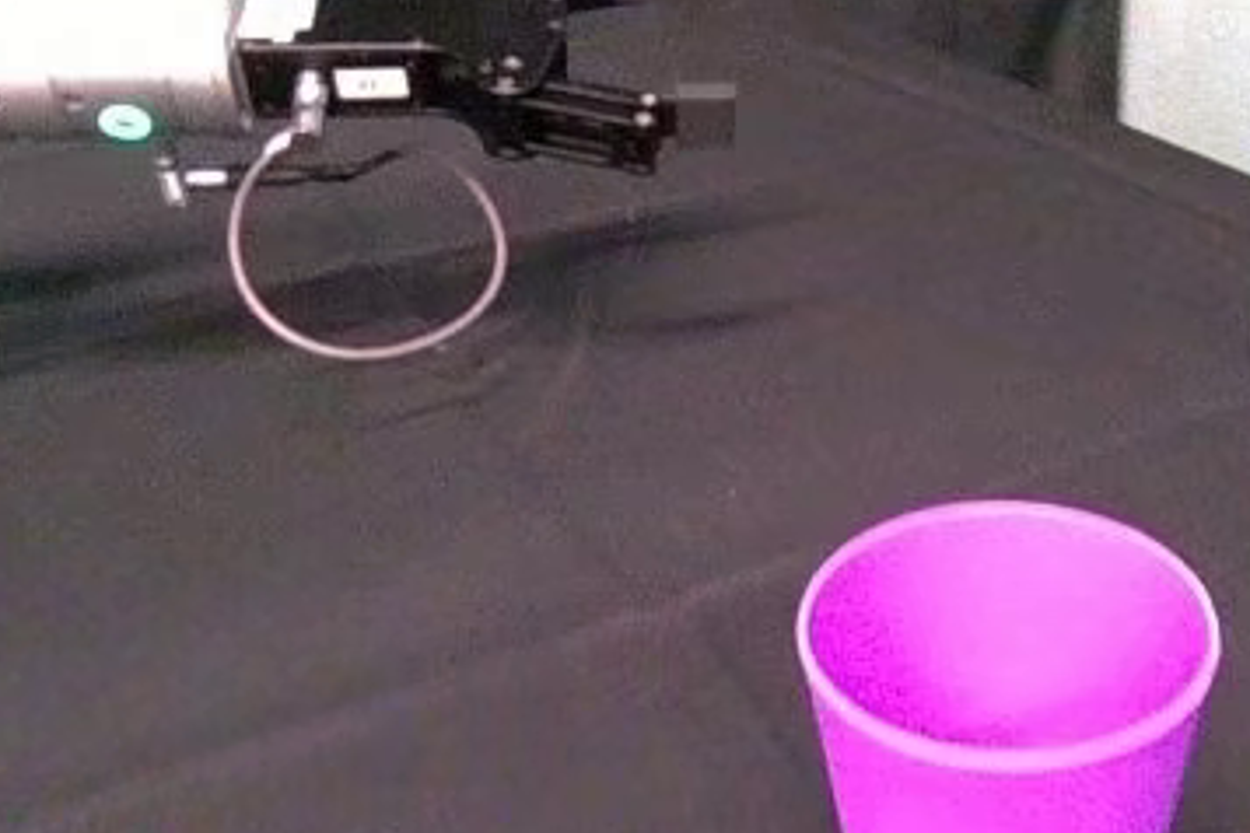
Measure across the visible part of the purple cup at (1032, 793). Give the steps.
Physical span ≈ 5.3 cm
Edges: (819, 734), (1163, 830)
Span in the image = sqrt((1163 - 819)^2 + (830 - 734)^2) = 357 px
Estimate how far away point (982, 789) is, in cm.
18.5
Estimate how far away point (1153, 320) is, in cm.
48.9
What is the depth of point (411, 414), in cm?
45.8
